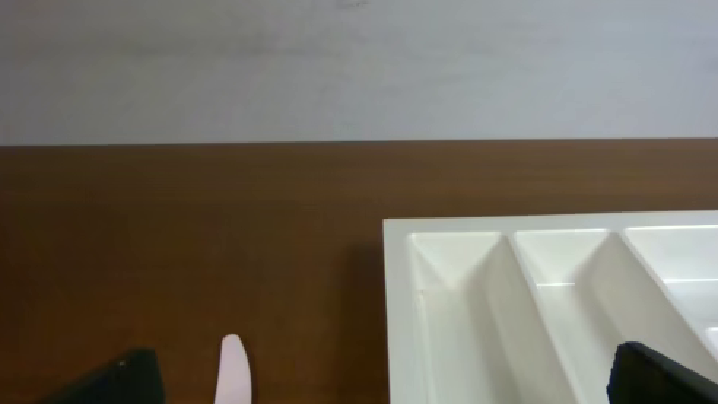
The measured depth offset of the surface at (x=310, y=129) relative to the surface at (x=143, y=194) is 91mm.
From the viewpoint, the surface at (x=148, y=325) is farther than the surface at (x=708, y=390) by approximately 285mm.
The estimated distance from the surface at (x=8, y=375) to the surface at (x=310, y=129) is 396mm.
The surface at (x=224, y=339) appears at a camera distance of 336mm.
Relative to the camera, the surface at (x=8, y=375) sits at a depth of 321mm.
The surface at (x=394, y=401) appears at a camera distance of 224mm.
